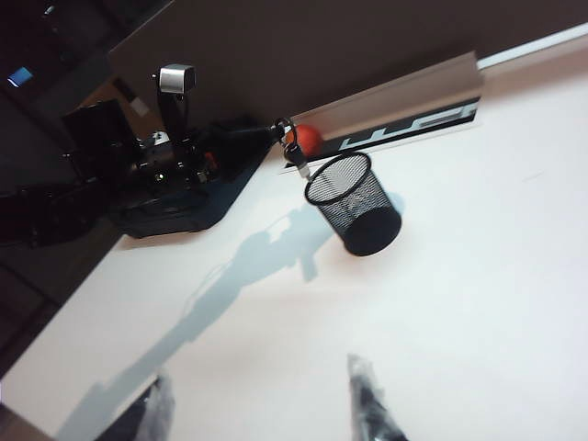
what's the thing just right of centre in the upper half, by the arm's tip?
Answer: a black mesh pen cup
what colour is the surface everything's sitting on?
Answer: white
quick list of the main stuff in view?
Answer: robot arm, mesh cup, red ball, white tabletop
What's the distance from my viewpoint to the spot at (269, 385) in inches? Digits only.
Answer: 18.2
depth from camera for the basket seen at (354, 203)
[inches] Digits only.
Answer: 18.8
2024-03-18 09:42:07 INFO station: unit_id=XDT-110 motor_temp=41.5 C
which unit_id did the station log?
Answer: The logged unit_id is XDT-110.
what depth is the spot at (299, 225) at
[inches] Digits only.
Answer: 25.9
